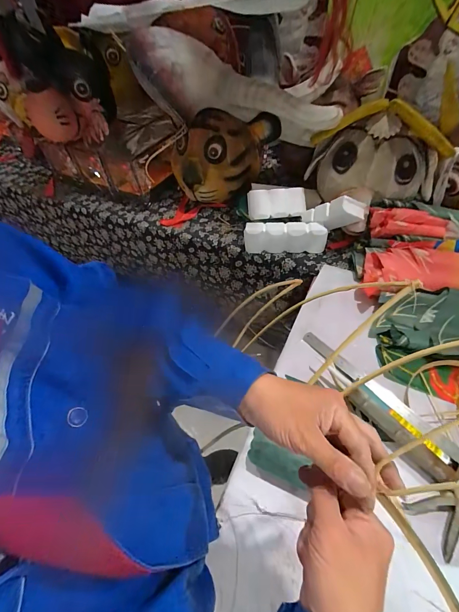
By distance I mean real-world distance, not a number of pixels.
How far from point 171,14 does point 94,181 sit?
801mm

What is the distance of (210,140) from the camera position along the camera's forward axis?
1069 millimetres

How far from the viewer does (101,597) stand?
8.49 inches

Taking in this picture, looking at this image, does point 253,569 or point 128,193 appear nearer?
point 253,569

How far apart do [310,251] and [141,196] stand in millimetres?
811

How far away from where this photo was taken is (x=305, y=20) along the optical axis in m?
1.29

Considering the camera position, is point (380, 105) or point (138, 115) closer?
point (380, 105)

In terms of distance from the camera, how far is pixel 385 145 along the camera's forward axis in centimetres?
89.0

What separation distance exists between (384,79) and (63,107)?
1.31 metres

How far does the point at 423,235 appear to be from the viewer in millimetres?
900

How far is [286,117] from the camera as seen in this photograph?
38.58 inches

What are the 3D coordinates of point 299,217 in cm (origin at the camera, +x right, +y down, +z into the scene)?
(25.2, -32.3, 105.0)

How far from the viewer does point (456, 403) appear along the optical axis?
2.373 ft

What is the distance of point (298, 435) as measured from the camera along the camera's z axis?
0.28 meters

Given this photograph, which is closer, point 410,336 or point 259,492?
point 259,492

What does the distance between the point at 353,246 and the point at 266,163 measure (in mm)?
739

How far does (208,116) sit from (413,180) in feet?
2.59

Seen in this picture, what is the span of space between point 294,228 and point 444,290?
18.54 inches

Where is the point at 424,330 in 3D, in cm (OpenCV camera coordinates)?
(52.8, 6.3, 79.7)

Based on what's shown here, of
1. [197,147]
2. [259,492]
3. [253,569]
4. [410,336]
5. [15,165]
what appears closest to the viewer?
[253,569]

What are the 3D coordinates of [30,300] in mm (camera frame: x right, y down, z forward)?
(-155, -6, 237)

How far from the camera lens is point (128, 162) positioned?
4.015 feet

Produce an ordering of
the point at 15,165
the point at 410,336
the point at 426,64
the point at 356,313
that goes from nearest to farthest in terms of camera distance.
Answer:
the point at 410,336
the point at 356,313
the point at 426,64
the point at 15,165
